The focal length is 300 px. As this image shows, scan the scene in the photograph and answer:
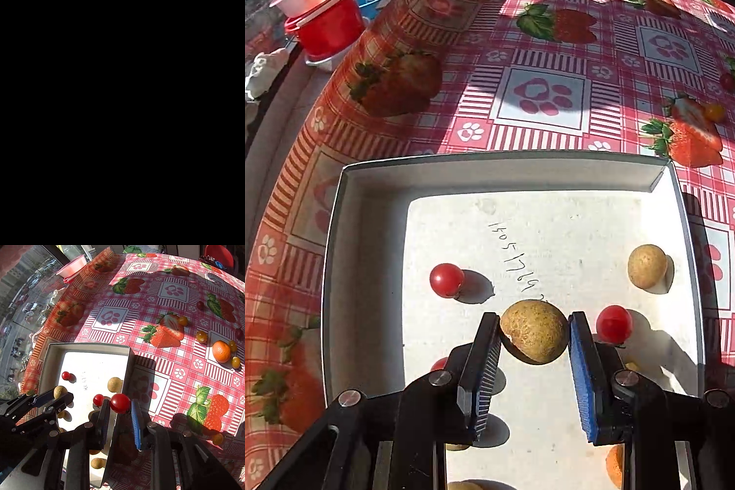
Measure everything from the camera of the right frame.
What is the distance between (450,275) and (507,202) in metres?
0.061

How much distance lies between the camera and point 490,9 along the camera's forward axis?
0.269m

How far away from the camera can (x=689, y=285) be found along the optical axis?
0.141 meters

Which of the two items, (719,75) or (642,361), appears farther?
(719,75)

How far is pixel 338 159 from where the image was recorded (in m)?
0.199

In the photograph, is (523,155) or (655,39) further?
(655,39)

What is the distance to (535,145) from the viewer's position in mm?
209

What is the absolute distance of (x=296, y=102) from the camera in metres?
1.023

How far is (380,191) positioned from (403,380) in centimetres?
12.3

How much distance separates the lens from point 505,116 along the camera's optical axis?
0.220 metres

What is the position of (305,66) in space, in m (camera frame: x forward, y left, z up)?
(0.997, 0.862, 0.774)

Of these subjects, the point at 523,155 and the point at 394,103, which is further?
the point at 394,103

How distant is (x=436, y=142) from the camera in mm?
217

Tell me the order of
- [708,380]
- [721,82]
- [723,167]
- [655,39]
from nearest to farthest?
[708,380]
[723,167]
[721,82]
[655,39]

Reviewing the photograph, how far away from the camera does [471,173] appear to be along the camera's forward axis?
7.27 inches

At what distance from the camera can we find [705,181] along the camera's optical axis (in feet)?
0.631

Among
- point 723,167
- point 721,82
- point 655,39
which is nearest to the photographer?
point 723,167

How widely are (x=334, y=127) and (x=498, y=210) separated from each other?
5.52 inches

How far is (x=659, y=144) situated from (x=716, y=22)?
316 mm

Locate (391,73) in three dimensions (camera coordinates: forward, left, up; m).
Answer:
(0.226, 0.092, 0.149)

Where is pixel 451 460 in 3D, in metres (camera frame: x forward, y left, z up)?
(0.152, 0.029, -0.132)

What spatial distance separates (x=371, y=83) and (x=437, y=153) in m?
0.091

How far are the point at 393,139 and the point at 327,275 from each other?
0.384 feet
